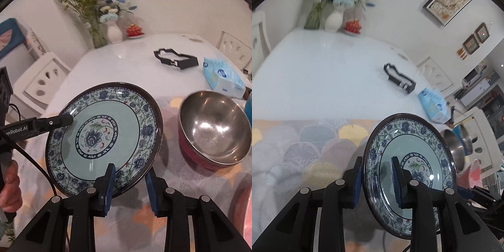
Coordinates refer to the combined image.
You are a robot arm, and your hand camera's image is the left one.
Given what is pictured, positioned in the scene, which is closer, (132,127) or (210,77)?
(132,127)

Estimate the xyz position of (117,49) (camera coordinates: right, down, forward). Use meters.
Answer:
(-0.046, -0.410, 0.540)

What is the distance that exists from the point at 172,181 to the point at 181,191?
21mm

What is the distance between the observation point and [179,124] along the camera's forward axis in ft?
0.440

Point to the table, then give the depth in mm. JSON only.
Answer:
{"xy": [136, 63], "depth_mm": 385}

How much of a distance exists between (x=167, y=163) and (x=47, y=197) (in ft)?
0.809

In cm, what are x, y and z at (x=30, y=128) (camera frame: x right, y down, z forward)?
(-10.5, 0.0, 10.0)

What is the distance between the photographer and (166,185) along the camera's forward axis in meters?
0.081

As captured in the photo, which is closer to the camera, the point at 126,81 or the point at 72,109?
the point at 72,109

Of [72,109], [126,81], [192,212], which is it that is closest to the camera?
[192,212]

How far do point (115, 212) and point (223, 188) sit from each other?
0.172 meters

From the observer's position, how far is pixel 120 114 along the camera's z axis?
0.163 meters

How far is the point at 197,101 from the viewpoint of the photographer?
0.151 m

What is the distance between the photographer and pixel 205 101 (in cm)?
14.9

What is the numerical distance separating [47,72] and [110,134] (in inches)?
23.99

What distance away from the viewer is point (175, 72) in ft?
1.003

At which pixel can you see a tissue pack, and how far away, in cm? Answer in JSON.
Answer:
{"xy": [222, 77], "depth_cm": 19.1}

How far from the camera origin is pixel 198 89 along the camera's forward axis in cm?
25.0

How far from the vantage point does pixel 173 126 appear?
0.650 ft
